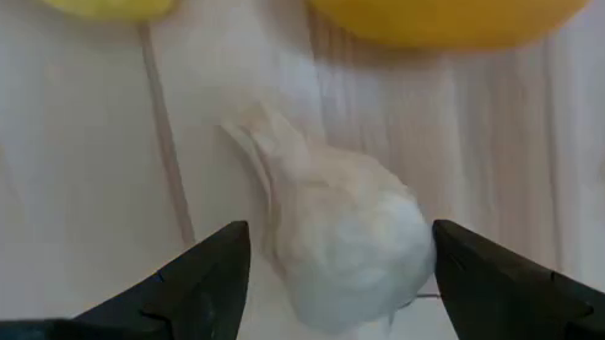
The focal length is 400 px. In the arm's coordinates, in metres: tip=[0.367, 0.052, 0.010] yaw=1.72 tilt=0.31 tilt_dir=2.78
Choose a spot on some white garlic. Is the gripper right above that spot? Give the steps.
White garlic: at (344, 237)
Spot straight below the gripper: (343, 239)
Gap right in the image ~ -0.003 m
Gap up in the image ~ 0.005 m
Image right, in the arm's axes = (cos(yaw), sin(yaw)) = (cos(1.72), sin(1.72)) = (-0.149, 0.989)
Image up, in the arm's axes = (-sin(yaw), cos(yaw)) = (-0.989, -0.149)
Move = gap right * image right + gap up * image up = -0.003 * (-0.149, 0.989) + 0.005 * (-0.989, -0.149) = (-0.004, -0.004) m
Target = tip + move = (0.367, 0.052) + (-0.004, -0.004) = (0.363, 0.048) m
Length of the move = sqrt((-0.004)**2 + (-0.004)**2) = 0.006 m
Lined up (within 0.02 m)? 0.006 < 0.02, so yes
